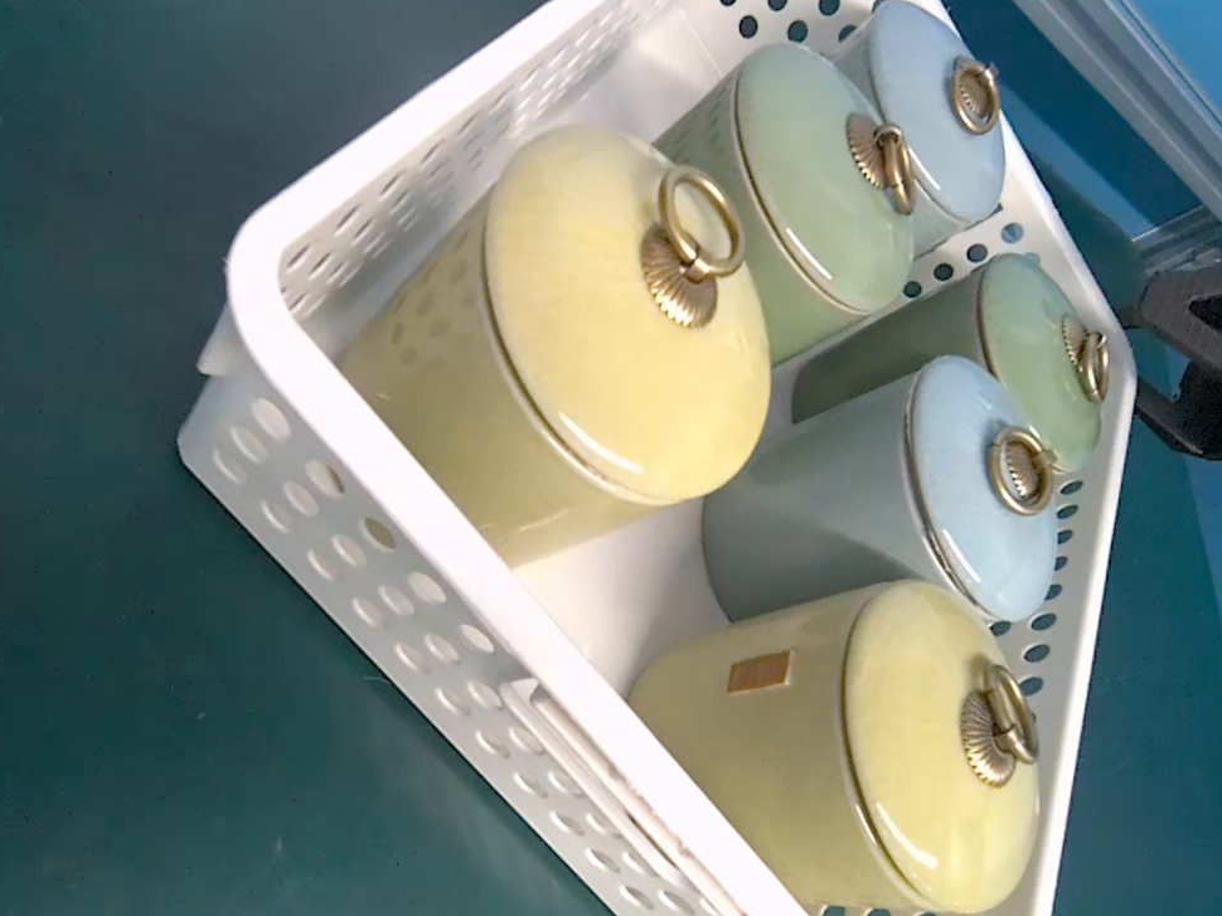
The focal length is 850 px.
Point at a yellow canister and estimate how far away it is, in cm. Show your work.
Location: (566, 360)
Endpoints: (470, 213), (712, 488)
Size in pixels = sqrt((712 - 470)^2 + (488 - 213)^2) = 366 px
Real size: about 7.4 cm
Depth = focal length * real size / size in pixels = 850 * 7.4 / 366 = 17.2 cm
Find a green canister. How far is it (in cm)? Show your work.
Location: (784, 134)
Endpoints: (739, 66), (872, 312)
Size in pixels = sqrt((872 - 739)^2 + (312 - 66)^2) = 280 px
Real size: about 7.4 cm
Depth = focal length * real size / size in pixels = 850 * 7.4 / 280 = 22.5 cm
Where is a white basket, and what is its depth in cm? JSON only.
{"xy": [515, 654], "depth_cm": 15.9}
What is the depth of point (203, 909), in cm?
18.6
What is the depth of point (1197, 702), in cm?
54.4
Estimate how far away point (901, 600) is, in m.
0.209
